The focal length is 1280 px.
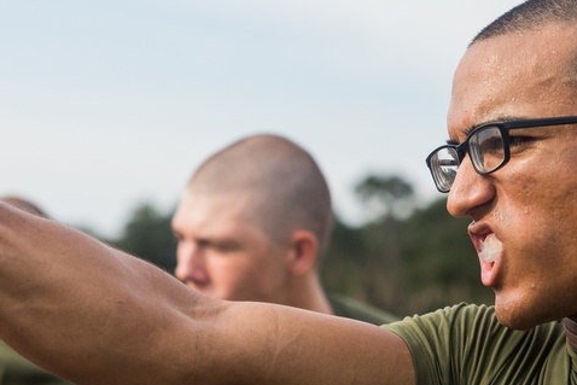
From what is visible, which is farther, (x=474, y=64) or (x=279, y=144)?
(x=279, y=144)

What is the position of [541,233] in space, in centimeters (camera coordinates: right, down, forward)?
(49, 8, 251)

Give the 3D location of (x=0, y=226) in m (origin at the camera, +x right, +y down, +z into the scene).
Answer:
(-0.52, 0.06, 2.30)

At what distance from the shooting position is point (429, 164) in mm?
2831

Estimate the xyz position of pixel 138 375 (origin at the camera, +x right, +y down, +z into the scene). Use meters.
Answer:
(-0.29, 0.35, 2.45)

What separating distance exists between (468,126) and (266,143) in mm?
2432

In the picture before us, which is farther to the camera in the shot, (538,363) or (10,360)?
(10,360)

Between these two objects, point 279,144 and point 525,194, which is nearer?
point 525,194

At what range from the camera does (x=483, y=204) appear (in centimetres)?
260

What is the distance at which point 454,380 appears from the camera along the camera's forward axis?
2722 mm

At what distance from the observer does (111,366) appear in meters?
2.41

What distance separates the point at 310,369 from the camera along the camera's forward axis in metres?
2.55

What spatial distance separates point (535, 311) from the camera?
99.3 inches

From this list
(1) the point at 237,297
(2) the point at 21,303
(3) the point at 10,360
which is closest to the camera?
(2) the point at 21,303

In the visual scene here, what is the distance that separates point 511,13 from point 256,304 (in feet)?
2.66

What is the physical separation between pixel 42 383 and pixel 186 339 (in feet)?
12.7

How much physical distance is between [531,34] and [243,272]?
219cm

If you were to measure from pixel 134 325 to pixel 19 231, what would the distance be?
284 millimetres

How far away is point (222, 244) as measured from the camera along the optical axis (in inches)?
184

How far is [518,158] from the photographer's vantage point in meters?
2.53

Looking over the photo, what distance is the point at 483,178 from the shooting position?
2.57m

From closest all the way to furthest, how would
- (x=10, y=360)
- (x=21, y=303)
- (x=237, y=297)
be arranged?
1. (x=21, y=303)
2. (x=237, y=297)
3. (x=10, y=360)

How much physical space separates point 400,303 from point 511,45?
64411 mm
